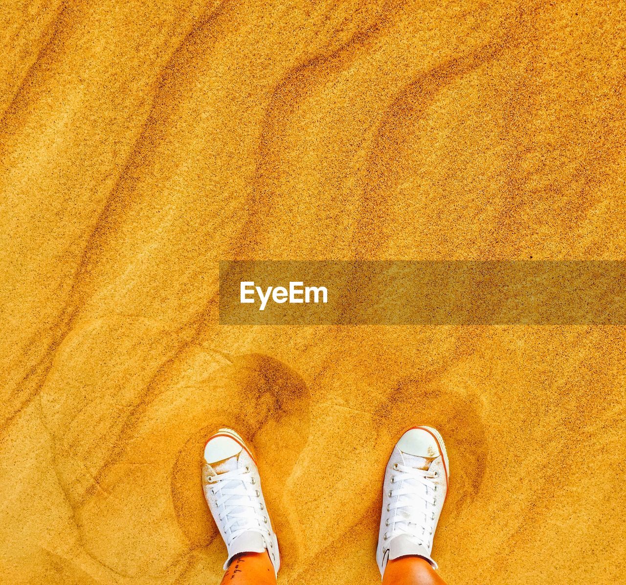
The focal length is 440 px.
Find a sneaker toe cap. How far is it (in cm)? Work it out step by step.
Location: (418, 443)
Edges: (400, 439), (438, 448)
Apparent span = sqrt((438 - 400)^2 + (448 - 439)^2) = 39 px
Actual span: about 6.3 cm
Depth = focal length * actual span / apparent span = 440 * 6.3 / 39 = 71.1 cm
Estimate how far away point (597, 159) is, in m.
0.665
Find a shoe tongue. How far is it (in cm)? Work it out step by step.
Location: (234, 506)
Edges: (228, 458), (250, 551)
Apparent span = sqrt((250 - 228)^2 + (551 - 458)^2) = 96 px
Actual span: about 15.3 cm
Depth = focal length * actual span / apparent span = 440 * 15.3 / 96 = 70.1 cm
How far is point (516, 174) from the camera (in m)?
0.670
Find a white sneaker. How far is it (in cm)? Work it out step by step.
Location: (413, 497)
Edges: (381, 574), (426, 426)
Apparent span = sqrt((426 - 381)^2 + (574 - 426)^2) = 155 px
Actual span: about 24.5 cm
Depth = focal length * actual span / apparent span = 440 * 24.5 / 155 = 69.5 cm
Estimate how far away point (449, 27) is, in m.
0.654
